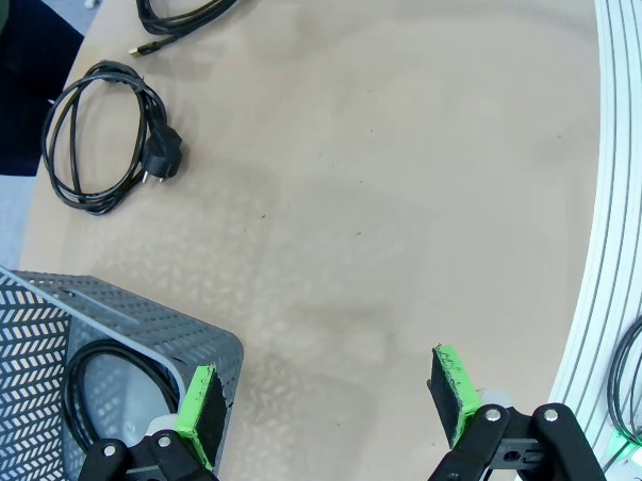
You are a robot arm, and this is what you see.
**Say the depth of the basket at column 50, row 315. [cm]**
roughly 32.3 cm

**How far does the basket at column 50, row 315 sit from the spot at pixel column 414, row 180 (cm)?**
roughly 37.9 cm

**What's the camera depth reading for the spot at pixel column 510, row 286 (cm)?**
roughly 29.9 cm

**Checking: how far is the spot at pixel column 590, row 354 from my camera right now (cm)?**
roughly 28.5 cm

